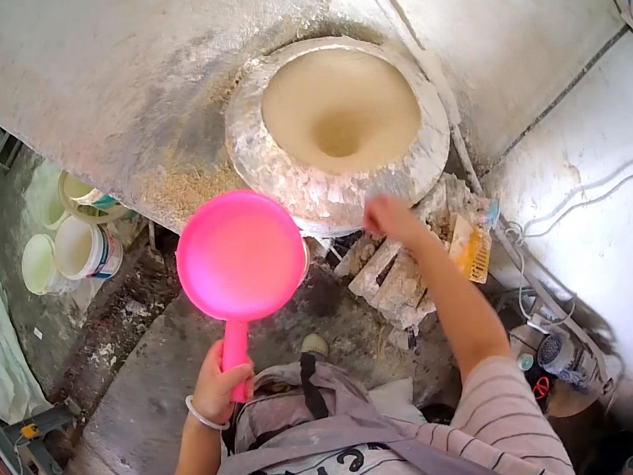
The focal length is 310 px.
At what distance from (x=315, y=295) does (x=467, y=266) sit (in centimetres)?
77.6

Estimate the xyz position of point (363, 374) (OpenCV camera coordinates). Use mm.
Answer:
(201, 616, 1300)

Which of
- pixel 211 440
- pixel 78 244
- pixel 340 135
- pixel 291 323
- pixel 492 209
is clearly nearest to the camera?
pixel 211 440

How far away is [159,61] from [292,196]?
383 millimetres

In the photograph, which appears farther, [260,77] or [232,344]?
[260,77]

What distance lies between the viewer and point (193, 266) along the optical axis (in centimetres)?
41.7

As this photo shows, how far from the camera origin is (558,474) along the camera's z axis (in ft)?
0.403

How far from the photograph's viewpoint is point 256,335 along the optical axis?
1.306m

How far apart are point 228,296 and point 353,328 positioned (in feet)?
3.299

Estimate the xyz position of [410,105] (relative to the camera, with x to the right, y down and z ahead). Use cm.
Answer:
(22.6, -33.0, 70.4)

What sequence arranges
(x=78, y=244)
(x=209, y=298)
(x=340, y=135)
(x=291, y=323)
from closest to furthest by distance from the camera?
(x=209, y=298), (x=340, y=135), (x=78, y=244), (x=291, y=323)

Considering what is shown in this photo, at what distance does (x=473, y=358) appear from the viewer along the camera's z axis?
1.197 ft

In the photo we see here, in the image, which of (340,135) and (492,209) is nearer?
(492,209)

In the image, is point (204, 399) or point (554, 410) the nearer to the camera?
point (204, 399)

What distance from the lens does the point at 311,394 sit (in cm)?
44.0

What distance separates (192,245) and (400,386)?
3.843 feet

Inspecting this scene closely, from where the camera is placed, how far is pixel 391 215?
464mm

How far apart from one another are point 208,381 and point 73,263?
1.077 metres

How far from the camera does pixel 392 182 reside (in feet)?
1.977

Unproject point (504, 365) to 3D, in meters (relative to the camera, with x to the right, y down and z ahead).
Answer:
(0.217, 0.149, 0.294)

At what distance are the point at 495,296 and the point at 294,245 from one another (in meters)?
1.198

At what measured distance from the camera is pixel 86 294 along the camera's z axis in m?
1.213

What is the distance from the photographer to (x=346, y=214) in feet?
2.027
